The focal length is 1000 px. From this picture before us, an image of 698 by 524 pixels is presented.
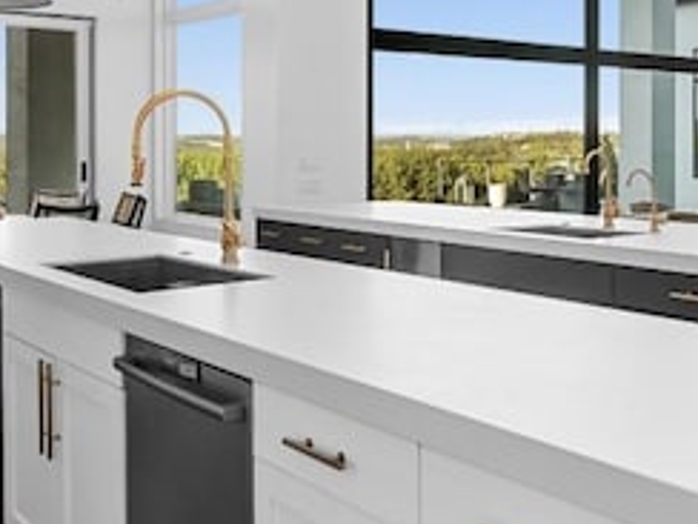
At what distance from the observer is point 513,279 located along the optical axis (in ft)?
13.0

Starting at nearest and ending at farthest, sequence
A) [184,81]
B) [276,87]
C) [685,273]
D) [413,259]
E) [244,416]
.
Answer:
[244,416] < [685,273] < [413,259] < [276,87] < [184,81]

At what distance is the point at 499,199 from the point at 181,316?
13.9 feet

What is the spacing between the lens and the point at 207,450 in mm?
1980

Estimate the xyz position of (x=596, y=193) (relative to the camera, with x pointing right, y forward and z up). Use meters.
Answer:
(2.08, 8.37, 0.59)

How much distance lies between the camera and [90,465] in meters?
2.47

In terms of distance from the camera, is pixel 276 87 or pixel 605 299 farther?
pixel 276 87

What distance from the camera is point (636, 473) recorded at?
3.85ft

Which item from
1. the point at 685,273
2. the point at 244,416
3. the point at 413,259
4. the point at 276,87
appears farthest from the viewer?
the point at 276,87

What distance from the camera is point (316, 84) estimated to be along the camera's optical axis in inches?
266

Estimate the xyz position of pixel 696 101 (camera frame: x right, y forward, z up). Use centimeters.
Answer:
(329, 932, 152)

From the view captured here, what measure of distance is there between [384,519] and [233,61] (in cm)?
612

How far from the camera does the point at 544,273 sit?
3.79 metres

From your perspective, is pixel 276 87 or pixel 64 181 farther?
pixel 64 181

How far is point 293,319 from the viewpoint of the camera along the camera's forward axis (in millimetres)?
2133

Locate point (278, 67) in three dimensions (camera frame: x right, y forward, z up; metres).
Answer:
(-0.47, 6.59, 1.30)

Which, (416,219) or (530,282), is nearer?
(530,282)

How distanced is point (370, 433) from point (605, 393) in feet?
1.18

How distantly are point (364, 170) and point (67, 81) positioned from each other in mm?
2653

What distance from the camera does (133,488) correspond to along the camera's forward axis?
7.42ft

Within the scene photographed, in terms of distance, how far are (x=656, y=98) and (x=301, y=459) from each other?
7921mm

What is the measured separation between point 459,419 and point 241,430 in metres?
0.61

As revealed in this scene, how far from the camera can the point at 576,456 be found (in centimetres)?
124
